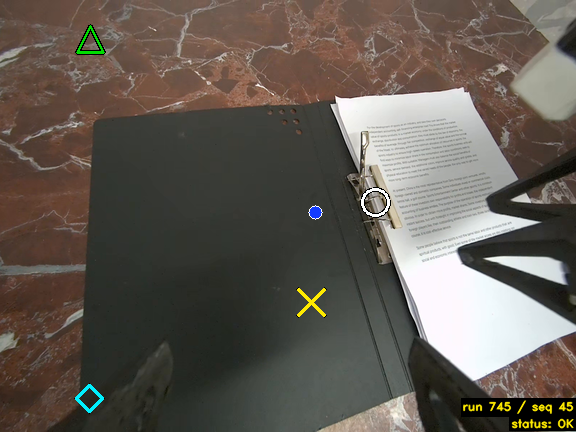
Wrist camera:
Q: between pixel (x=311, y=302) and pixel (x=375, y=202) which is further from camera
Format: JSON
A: {"estimate": "pixel (x=375, y=202)"}
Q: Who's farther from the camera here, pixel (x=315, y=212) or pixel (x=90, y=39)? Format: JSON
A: {"estimate": "pixel (x=90, y=39)"}
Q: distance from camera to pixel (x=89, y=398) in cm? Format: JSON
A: {"estimate_cm": 17.8}
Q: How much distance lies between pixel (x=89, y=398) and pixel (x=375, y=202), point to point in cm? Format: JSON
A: {"estimate_cm": 29.4}
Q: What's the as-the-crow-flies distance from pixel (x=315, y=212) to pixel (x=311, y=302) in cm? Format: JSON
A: {"estimate_cm": 8.5}
